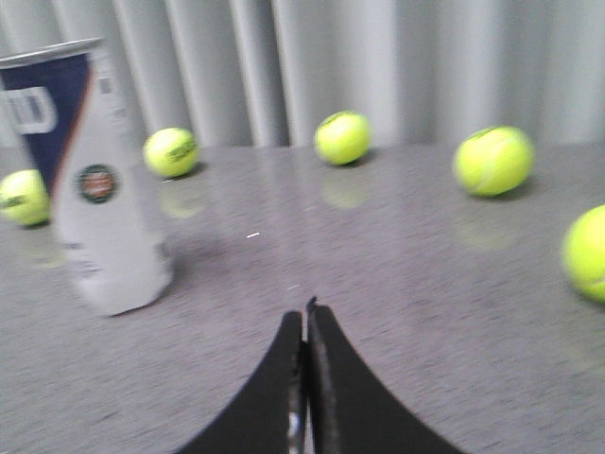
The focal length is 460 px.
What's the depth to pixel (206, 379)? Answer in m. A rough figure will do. approximately 0.31m
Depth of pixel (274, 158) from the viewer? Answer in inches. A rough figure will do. approximately 27in
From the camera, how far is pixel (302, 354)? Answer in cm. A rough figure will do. approximately 9cm
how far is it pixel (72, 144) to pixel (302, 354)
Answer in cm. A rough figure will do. approximately 28cm
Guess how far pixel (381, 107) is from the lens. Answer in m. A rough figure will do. approximately 0.65m
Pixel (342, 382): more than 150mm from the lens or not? no
